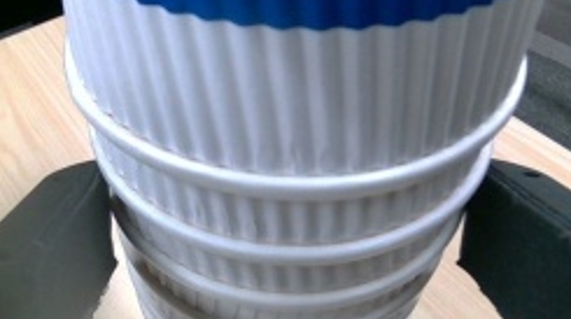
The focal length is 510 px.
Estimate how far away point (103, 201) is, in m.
0.09
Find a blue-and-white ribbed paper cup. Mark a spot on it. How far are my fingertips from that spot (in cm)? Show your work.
Where the fingertips would meet: at (281, 189), depth ≈ 11.2 cm
Blue-and-white ribbed paper cup: at (301, 15), depth ≈ 4.7 cm
Ahead = object depth - fingertip depth = 4.7 - 11.2 = -6.5 cm
Right of the fingertips ≈ -0.3 cm
Down from the fingertips ≈ -2.0 cm
Total distance = √(ahead² + right² + down²) = √((-6.5)² + (-0.3)² + (-2.0)²) = 6.8 cm
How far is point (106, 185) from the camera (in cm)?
8.8
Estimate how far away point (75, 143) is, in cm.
41.9
